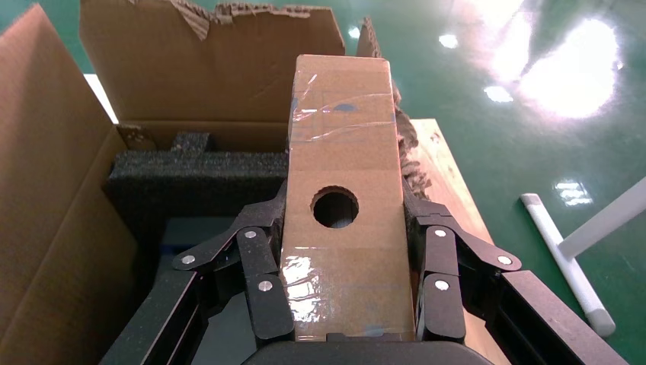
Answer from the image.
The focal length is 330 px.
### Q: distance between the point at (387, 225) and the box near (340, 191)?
2.4 cm

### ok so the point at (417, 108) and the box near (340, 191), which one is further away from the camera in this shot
the point at (417, 108)

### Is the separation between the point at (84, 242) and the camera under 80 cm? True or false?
true

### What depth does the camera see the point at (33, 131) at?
28.0 cm

